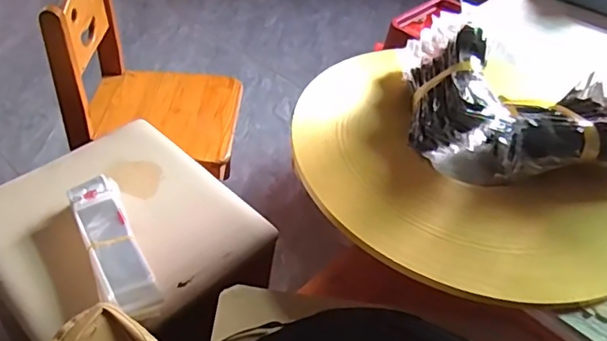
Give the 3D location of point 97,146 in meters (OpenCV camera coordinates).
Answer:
(-0.322, -0.037, 0.792)

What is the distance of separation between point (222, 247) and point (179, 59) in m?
1.085

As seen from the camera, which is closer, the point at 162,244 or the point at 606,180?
the point at 606,180

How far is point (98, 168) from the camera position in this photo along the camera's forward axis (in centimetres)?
75.6

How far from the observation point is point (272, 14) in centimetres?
193.9

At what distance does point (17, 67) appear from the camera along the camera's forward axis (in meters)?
1.543

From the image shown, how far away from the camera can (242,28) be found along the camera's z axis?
1.842m

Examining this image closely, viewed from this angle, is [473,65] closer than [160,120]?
Yes

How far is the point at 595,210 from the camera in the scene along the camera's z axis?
1.813ft

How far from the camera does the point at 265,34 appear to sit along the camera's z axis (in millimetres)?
1826

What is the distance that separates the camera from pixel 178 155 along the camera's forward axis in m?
0.826

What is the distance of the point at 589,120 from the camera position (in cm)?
56.1

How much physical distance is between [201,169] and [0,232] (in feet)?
0.987

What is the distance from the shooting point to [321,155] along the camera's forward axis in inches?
22.16

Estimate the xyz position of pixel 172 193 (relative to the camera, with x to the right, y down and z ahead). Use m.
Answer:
(-0.194, 0.033, 0.759)

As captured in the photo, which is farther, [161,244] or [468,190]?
[161,244]

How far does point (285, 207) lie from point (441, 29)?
0.676 metres

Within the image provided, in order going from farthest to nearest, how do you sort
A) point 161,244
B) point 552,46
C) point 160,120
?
point 160,120
point 552,46
point 161,244

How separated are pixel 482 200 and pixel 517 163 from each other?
0.050 meters

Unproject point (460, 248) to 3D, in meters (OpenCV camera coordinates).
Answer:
(0.137, 0.069, 0.491)

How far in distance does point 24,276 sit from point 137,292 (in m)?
0.182

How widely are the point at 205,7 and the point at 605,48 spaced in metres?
1.484

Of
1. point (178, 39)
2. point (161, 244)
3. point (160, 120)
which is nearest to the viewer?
point (161, 244)
